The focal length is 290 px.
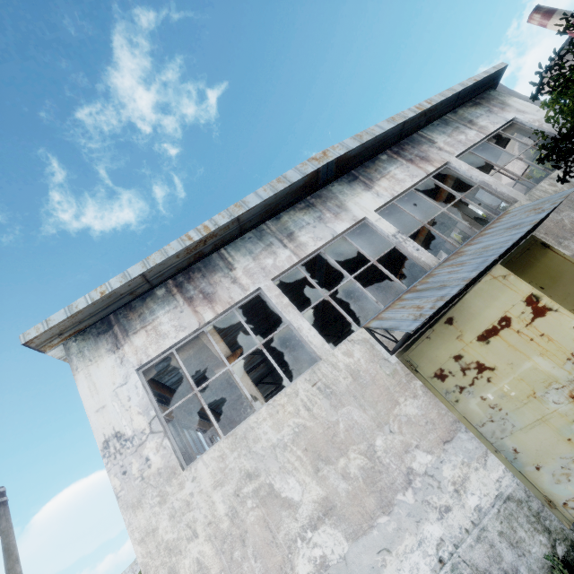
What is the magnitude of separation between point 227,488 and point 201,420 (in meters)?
9.48

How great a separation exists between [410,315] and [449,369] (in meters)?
1.44

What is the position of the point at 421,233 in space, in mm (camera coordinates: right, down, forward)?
(7471, -2974, 15992)

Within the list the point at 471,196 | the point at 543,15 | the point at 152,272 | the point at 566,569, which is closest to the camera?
the point at 566,569

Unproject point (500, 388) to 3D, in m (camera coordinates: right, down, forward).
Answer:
(4.10, 1.96, 5.52)

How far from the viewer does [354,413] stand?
246 inches

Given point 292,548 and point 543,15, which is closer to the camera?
point 292,548

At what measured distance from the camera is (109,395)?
22.2 ft

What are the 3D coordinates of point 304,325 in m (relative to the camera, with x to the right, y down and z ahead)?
(0.45, 0.98, 7.36)

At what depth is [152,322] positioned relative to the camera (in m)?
7.67

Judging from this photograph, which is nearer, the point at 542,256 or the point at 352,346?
the point at 352,346

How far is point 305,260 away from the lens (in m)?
8.59

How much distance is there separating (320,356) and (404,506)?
3.20 m

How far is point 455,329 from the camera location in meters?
5.91

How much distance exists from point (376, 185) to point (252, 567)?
1036 centimetres

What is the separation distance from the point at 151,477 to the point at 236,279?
16.1 ft

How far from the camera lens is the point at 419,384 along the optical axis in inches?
254

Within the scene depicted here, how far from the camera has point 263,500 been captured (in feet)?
18.2

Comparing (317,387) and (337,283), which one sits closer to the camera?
(317,387)

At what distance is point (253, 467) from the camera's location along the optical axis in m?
5.84

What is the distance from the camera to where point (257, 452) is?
5973 millimetres

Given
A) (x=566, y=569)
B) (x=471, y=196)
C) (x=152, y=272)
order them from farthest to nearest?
(x=471, y=196) > (x=152, y=272) > (x=566, y=569)

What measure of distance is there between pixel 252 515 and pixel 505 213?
33.6 ft
